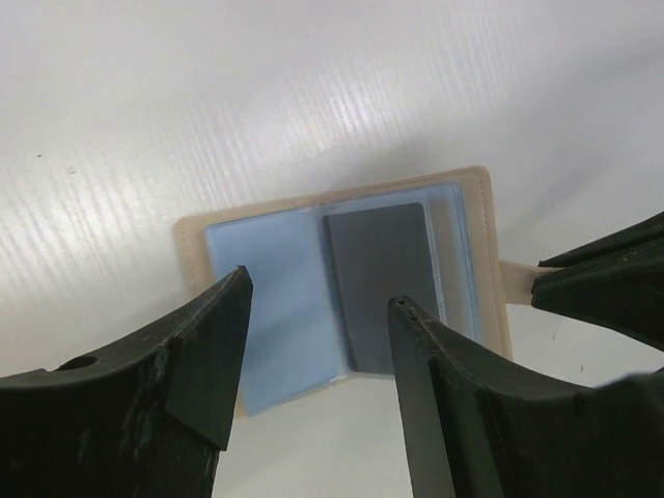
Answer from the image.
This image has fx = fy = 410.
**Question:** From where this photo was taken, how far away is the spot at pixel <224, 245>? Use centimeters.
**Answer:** 19.5 cm

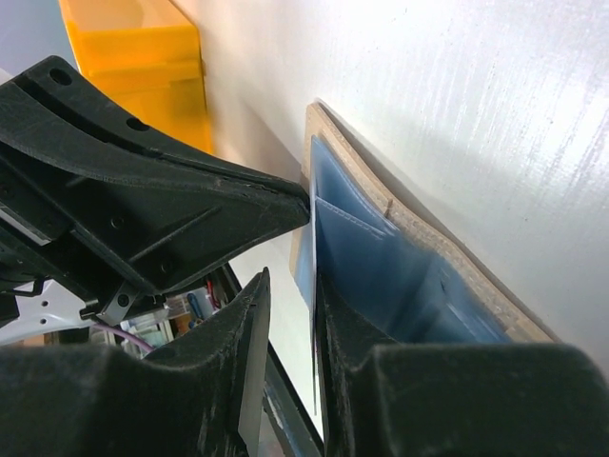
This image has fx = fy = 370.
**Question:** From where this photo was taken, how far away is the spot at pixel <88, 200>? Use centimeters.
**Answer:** 14.6 cm

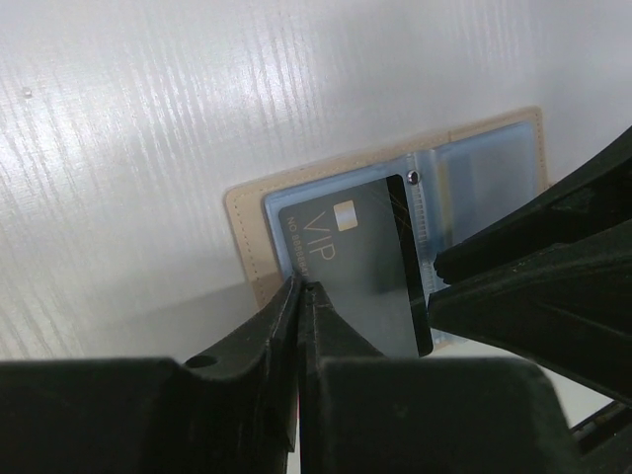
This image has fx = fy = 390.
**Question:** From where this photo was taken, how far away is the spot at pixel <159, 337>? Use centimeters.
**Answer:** 14.5 cm

